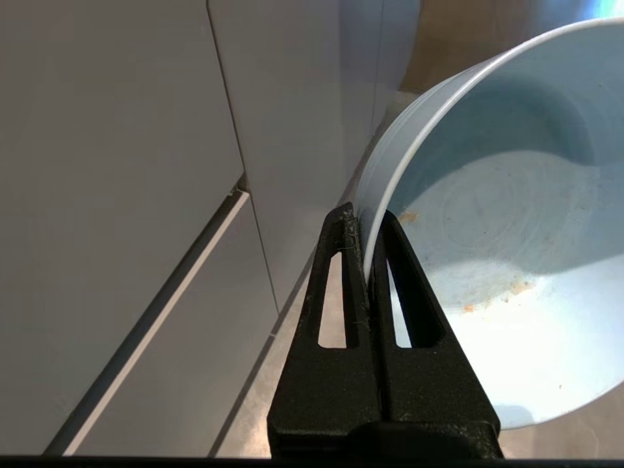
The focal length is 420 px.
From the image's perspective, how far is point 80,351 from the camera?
300mm

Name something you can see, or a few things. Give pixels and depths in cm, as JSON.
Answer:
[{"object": "emptied light-blue bowl", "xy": [556, 215], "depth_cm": 22.0}]

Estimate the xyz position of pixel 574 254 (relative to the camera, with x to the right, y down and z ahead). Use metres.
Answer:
(0.138, 0.011, 0.221)

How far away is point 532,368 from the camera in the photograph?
209 millimetres

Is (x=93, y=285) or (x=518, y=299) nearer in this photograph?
(x=518, y=299)

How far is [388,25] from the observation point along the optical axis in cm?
80.3

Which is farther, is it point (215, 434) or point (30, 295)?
point (215, 434)

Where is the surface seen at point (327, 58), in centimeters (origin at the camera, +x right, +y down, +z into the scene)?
(2.0, -23.4, 57.3)

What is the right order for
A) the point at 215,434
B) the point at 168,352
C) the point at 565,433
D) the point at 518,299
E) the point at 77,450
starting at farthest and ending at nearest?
the point at 565,433 → the point at 215,434 → the point at 168,352 → the point at 77,450 → the point at 518,299

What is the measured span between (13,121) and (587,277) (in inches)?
11.77

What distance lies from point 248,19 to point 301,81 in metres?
0.152

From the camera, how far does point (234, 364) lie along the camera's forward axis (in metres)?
0.589

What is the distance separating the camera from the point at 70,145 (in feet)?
0.801

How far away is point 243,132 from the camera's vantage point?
1.385 ft

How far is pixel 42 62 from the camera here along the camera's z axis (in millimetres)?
215

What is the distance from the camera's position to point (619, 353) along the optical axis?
0.200 meters

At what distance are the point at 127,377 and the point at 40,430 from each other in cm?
7.4

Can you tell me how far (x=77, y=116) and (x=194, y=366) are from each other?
31.1cm
